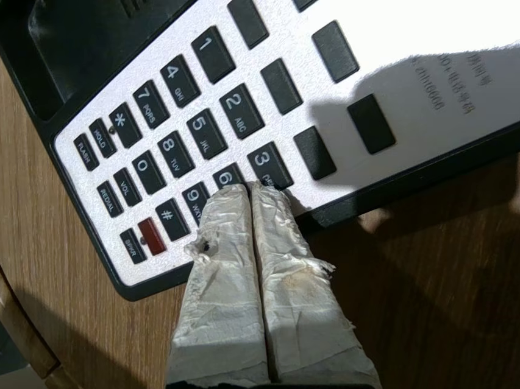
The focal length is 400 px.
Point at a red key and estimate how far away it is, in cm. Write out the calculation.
Position in the image: (146, 226)
Edges: (143, 220), (159, 252)
Span in the image = √((159 - 143)² + (252 - 220)²) = 36 px
True span ≈ 1.5 cm
Depth = focal length × true span / span in the image = 400 × 1.5 / 36 = 16.7 cm
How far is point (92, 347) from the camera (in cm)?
23.2
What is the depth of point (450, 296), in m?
0.137
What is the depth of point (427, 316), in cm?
14.3
